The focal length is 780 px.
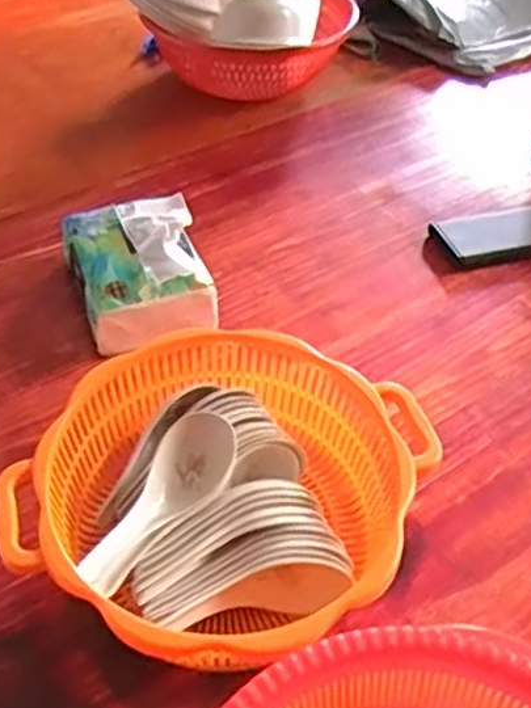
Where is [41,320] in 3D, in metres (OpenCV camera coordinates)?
(-0.193, -0.029, 0.666)

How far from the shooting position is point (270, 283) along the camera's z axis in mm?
711

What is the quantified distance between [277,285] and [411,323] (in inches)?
4.82

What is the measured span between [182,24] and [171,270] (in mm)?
402

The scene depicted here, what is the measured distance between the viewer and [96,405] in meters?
0.530

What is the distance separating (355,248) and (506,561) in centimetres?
32.9

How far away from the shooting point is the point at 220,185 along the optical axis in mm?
822

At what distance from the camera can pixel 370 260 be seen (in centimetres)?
74.4

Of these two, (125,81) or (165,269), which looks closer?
(165,269)

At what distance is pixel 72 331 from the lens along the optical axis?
2.178ft

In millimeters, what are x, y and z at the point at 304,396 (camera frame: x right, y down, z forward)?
(27, 29, 566)

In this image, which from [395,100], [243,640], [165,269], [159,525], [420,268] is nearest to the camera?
[243,640]

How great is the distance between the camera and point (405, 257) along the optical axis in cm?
74.8

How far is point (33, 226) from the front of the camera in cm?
75.1

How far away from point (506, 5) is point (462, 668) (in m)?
0.990

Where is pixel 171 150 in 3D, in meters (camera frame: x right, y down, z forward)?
(-0.105, -0.228, 0.854)

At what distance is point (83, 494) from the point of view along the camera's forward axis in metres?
0.532

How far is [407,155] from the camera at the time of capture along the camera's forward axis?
0.874 metres

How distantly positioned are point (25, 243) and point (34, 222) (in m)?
0.033

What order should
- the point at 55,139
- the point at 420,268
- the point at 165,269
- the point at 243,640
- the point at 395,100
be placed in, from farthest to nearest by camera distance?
the point at 395,100, the point at 55,139, the point at 420,268, the point at 165,269, the point at 243,640

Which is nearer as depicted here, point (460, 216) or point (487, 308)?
point (487, 308)

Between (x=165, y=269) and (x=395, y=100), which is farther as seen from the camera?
(x=395, y=100)

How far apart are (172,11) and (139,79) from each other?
0.140 m
